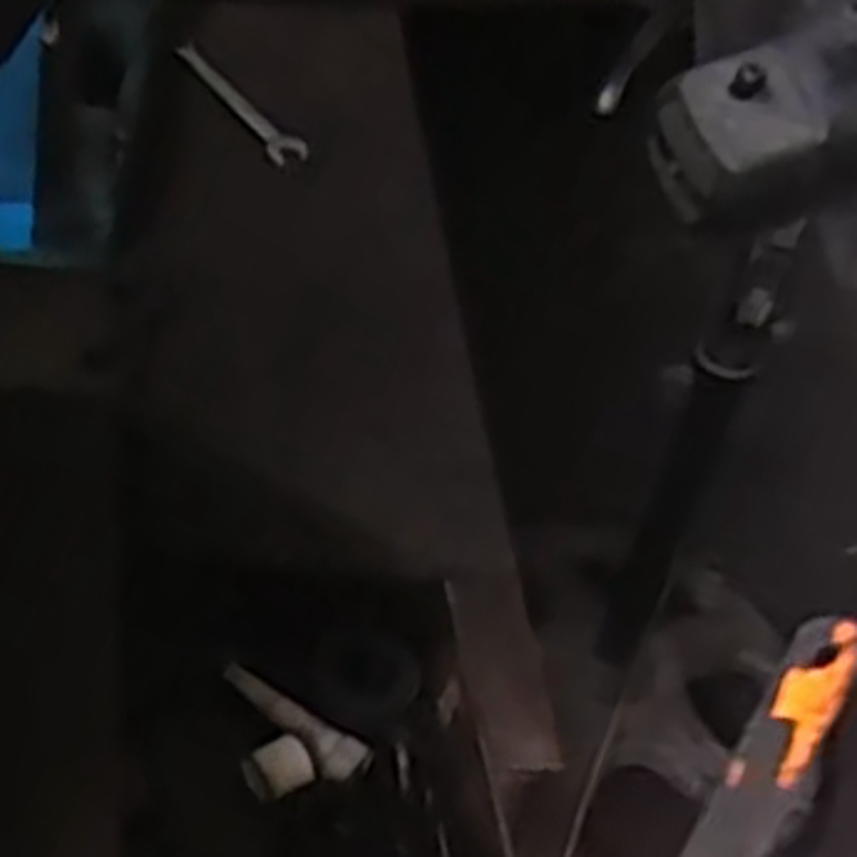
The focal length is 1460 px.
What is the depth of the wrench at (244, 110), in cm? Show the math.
Opposite edges: (174, 50), (304, 162)
True size across the view ≈ 11.2 cm
Apparent size = √((304 - 174)² + (162 - 50)²) = 172 px
Depth = focal length · true size / apparent size = 1460 · 11.2 / 172 = 95.1 cm
